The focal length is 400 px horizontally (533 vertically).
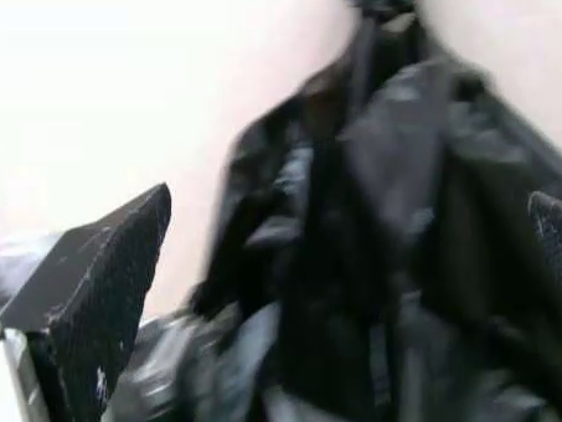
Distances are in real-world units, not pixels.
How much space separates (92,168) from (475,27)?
0.406 meters

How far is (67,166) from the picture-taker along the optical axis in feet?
1.567

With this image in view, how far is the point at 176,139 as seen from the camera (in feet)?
1.360

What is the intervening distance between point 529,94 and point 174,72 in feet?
1.037

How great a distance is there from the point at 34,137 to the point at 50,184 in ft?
0.152

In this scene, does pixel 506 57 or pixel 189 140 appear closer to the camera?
pixel 506 57

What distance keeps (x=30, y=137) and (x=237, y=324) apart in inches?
14.67

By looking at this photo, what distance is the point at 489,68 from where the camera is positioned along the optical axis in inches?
11.42

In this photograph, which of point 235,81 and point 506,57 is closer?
point 506,57

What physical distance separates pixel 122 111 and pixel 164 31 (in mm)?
84

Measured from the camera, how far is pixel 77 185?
1.565 feet

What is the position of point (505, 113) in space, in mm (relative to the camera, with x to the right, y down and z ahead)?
(156, -51, 269)

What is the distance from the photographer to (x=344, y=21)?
0.330 meters

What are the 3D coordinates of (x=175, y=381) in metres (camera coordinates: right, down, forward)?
(-0.049, 0.059, 0.191)

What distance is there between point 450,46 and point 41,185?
0.474 metres

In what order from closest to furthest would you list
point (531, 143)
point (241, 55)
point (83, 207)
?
1. point (531, 143)
2. point (241, 55)
3. point (83, 207)

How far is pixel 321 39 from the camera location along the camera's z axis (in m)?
0.340

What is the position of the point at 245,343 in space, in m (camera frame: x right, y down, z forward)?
(-0.023, 0.064, 0.264)

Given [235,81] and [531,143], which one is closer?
[531,143]

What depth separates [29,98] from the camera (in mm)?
482

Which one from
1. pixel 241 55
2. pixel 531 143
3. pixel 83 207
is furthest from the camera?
pixel 83 207

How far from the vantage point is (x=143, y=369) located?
0.196 m

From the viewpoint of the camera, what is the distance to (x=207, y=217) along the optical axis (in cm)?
41.8
